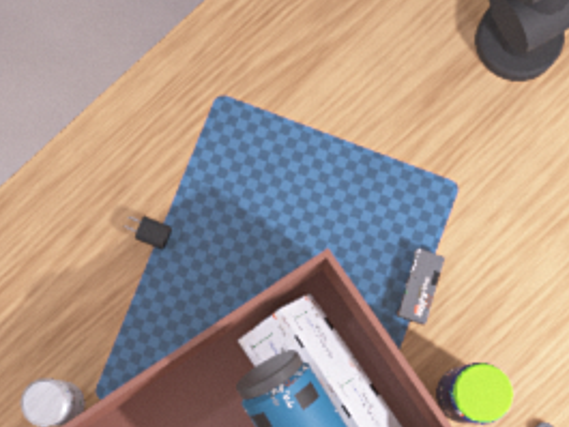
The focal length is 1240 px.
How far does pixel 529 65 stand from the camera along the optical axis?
153.2cm

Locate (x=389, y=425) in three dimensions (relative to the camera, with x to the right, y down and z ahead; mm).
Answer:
(120, 243, 1434)

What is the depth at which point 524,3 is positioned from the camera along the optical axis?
4.410 ft

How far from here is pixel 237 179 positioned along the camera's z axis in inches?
60.66

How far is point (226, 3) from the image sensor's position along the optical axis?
5.177 feet

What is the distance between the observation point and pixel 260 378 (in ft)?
4.329

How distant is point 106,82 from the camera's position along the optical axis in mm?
2330

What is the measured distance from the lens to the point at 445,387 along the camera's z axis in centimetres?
141.7

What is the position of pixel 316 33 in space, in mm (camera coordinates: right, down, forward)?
(41, -230, 1573)

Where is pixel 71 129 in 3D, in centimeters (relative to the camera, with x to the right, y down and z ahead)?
(-26.9, -10.6, 155.0)

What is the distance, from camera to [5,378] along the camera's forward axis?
1499 mm

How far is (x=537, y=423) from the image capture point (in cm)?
149.5
